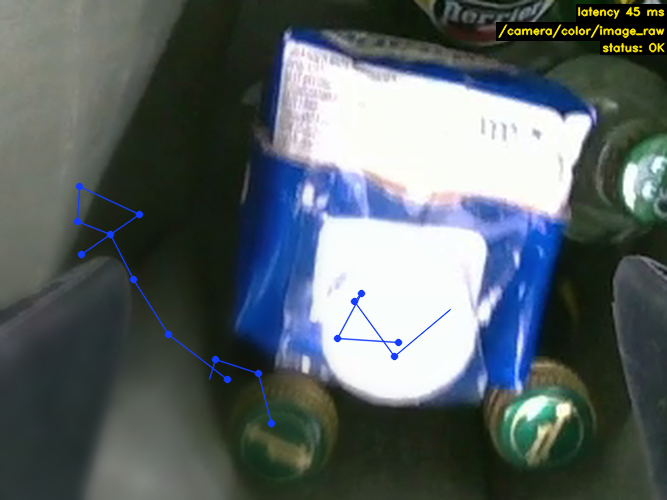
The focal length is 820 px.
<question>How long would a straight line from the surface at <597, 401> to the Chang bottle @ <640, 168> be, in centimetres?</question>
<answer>6.9</answer>
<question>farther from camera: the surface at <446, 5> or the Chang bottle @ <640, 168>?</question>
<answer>surface at <446, 5></answer>
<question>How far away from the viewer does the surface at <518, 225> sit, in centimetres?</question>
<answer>15.5</answer>
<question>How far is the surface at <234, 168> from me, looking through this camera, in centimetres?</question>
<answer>36.4</answer>
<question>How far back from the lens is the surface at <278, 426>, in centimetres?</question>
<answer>21.6</answer>
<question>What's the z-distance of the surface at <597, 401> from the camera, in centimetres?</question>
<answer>23.4</answer>
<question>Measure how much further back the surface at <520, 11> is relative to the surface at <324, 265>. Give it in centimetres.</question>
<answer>8.2</answer>
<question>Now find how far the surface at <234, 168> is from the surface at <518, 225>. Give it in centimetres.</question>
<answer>22.6</answer>
